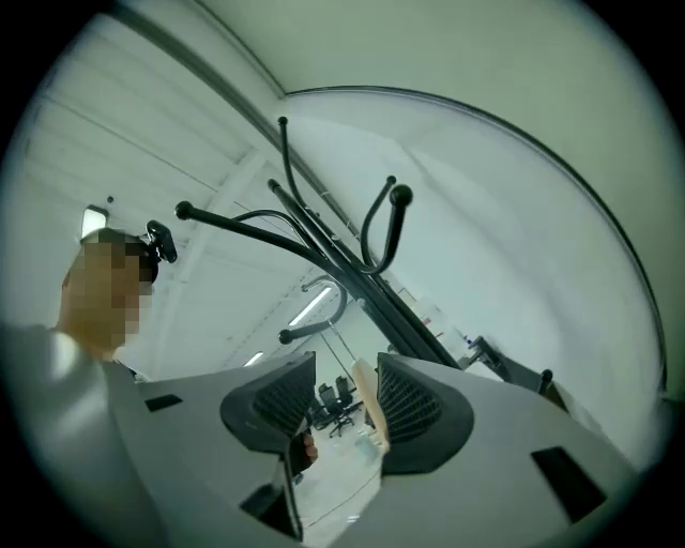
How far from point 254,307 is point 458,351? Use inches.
about 120.6 inches
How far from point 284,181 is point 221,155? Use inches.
about 25.3 inches
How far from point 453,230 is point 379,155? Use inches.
about 11.0 inches
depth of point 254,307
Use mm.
about 2648 millimeters
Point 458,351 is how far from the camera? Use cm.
about 134.0 centimeters
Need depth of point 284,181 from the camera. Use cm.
about 144.7 centimeters
